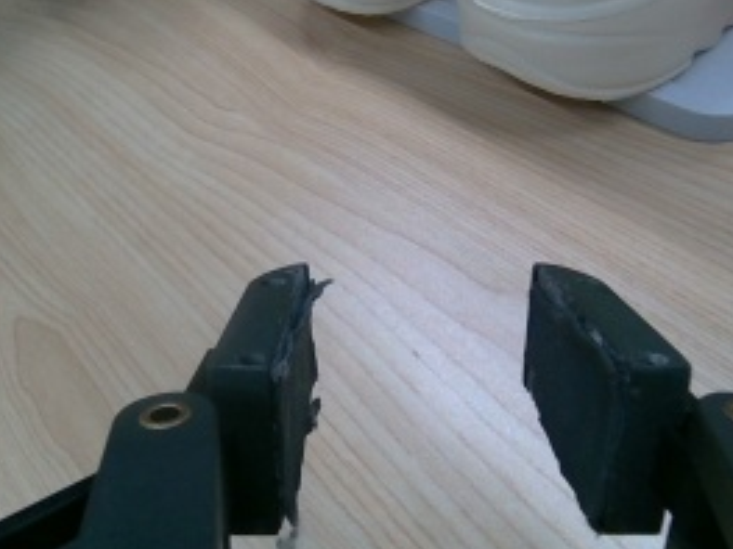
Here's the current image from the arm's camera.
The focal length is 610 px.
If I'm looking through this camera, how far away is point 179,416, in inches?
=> 2.7 inches
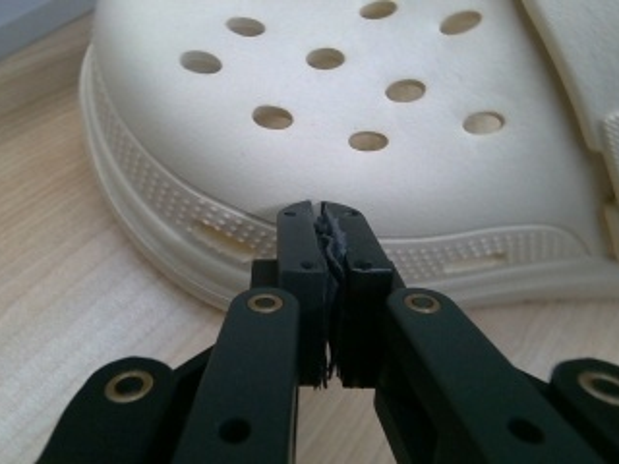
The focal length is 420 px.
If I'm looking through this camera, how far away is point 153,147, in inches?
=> 4.9 inches
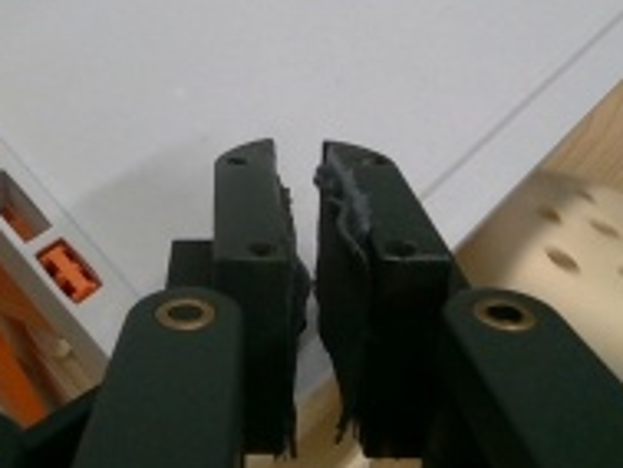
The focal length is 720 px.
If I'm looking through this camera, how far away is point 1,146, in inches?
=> 4.1 inches
